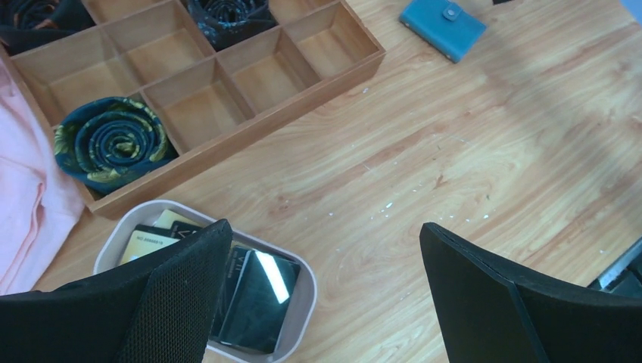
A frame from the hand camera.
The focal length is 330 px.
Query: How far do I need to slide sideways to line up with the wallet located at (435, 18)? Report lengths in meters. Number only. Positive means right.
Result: 0.145
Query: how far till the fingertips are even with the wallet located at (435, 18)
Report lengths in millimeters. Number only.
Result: 389
